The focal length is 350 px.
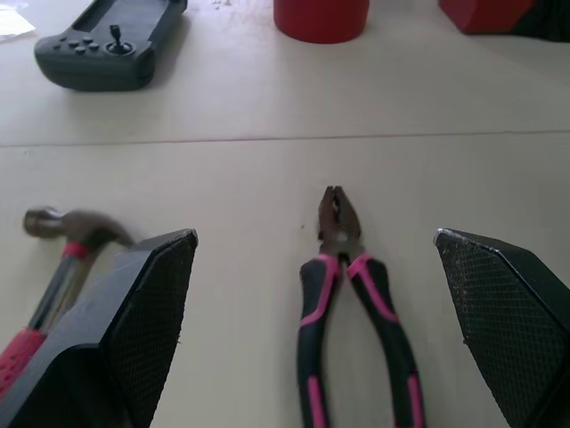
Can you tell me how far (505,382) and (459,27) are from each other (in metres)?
0.478

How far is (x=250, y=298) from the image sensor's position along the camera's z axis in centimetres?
19.4

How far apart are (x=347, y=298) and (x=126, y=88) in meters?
0.265

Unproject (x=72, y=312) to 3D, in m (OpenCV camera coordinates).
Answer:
(-0.037, 0.017, 0.061)

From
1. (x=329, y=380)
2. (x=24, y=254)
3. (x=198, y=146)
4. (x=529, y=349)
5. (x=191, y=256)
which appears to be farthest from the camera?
(x=198, y=146)

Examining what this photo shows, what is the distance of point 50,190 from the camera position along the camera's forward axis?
0.239 meters

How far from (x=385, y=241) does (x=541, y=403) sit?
0.162 metres

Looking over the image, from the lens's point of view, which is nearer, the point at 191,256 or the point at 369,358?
the point at 191,256

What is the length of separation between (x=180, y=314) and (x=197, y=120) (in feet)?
0.777

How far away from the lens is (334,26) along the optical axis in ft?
1.260

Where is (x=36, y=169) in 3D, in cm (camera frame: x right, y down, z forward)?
(-18.1, -3.1, 25.2)

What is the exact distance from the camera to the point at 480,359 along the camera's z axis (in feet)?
0.261

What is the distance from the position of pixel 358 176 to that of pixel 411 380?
0.472 ft

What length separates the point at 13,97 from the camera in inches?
12.14

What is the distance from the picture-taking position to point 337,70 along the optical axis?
358 millimetres

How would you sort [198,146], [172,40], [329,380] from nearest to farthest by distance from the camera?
[329,380] < [198,146] < [172,40]

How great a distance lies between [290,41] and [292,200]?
244 millimetres

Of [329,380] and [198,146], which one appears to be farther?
[198,146]

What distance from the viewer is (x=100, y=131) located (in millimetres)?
282

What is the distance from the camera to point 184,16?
42.8cm

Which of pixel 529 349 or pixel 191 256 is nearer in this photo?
pixel 529 349

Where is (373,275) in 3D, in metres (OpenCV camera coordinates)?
(0.046, 0.032, 0.183)

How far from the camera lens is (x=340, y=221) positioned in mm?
219
